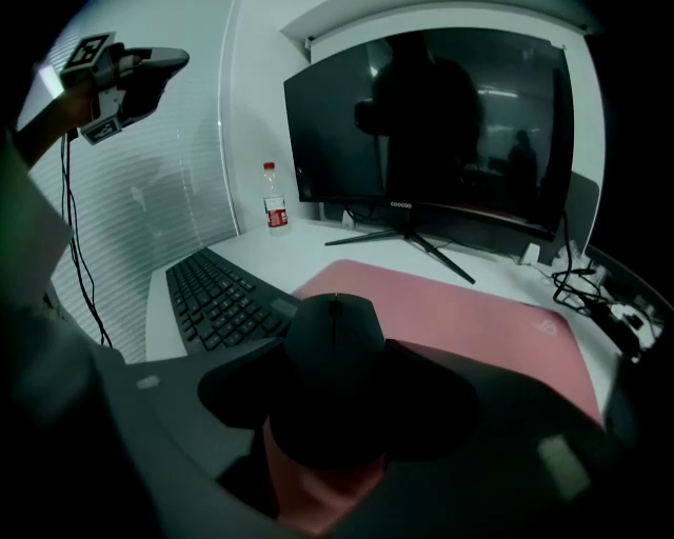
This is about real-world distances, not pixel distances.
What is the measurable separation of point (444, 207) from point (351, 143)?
225mm

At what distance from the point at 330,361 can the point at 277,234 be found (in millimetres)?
445

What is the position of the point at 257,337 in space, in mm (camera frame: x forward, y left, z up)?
(140, 79, -71)

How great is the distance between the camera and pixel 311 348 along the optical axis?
97mm

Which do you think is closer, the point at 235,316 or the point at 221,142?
the point at 235,316

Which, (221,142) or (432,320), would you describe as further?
(221,142)

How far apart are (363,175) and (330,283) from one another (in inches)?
9.27

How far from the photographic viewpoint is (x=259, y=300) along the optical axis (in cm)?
18.4

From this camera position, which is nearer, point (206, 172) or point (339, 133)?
point (339, 133)

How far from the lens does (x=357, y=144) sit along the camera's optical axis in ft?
0.911

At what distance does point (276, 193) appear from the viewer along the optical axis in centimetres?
41.6

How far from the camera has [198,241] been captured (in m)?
0.456

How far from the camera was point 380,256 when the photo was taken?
324 mm

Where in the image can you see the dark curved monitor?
[432,126]

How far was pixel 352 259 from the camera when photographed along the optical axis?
31.9 cm

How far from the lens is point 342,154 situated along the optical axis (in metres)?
0.307

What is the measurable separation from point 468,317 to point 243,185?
2.410 feet

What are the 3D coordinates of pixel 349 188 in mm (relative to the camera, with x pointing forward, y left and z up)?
(343, -26, 176)
